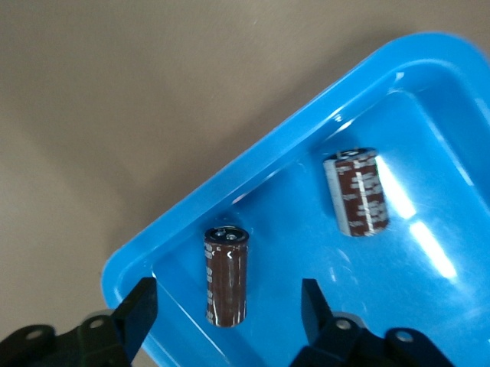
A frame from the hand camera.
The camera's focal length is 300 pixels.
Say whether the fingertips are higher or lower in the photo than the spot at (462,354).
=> higher
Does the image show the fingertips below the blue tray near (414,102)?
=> yes
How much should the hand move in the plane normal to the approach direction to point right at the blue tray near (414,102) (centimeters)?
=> right 10.8 centimeters; up 11.0 centimeters
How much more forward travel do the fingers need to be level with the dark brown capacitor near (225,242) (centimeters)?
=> approx. 2.0 centimeters
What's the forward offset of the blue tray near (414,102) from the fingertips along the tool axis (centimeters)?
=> approx. 1.8 centimeters
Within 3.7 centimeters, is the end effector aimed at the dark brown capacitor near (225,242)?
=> yes
